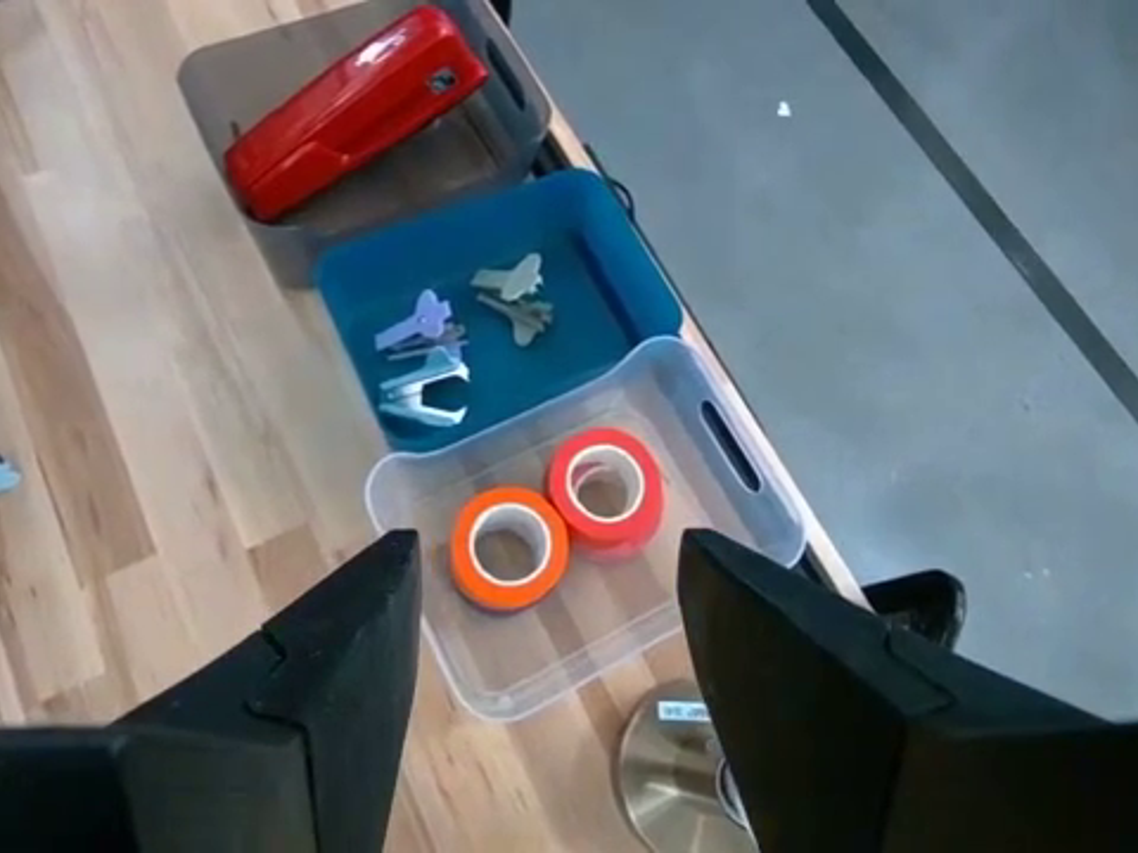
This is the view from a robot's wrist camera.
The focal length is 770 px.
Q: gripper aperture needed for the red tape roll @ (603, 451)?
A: 2.5 inches
